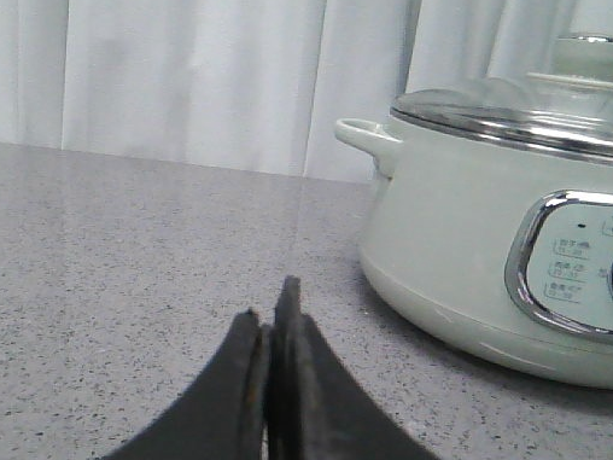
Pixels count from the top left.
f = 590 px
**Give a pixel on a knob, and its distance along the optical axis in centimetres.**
(595, 56), 37.2 cm

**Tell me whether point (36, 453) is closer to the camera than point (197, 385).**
no

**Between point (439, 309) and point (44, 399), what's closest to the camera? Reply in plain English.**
Measured from the camera, the closer of point (439, 309) and point (44, 399) is point (44, 399).

